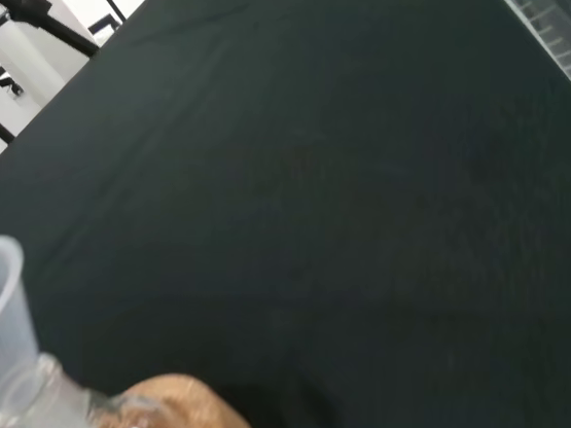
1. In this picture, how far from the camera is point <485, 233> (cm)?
28.3 centimetres
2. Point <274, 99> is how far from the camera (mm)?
470 millimetres
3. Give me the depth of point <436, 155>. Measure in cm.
33.6 centimetres
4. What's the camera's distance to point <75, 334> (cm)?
38.0 centimetres
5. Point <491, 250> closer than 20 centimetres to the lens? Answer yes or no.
No
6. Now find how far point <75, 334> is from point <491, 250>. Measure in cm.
24.6 centimetres
